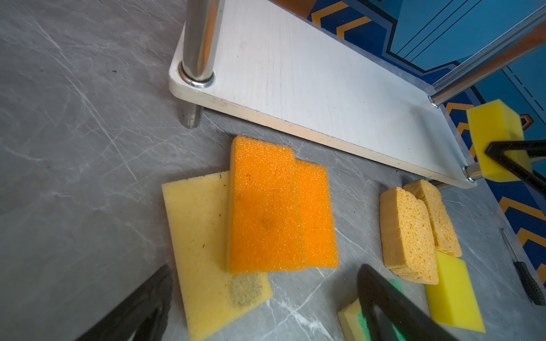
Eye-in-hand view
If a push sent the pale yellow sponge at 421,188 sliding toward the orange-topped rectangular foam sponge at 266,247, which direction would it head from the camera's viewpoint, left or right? left
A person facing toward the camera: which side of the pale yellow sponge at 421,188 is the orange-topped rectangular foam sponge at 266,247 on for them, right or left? right
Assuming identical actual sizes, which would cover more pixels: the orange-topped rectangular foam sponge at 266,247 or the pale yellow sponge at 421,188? the orange-topped rectangular foam sponge
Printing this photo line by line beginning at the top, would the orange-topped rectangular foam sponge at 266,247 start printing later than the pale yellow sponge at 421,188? yes
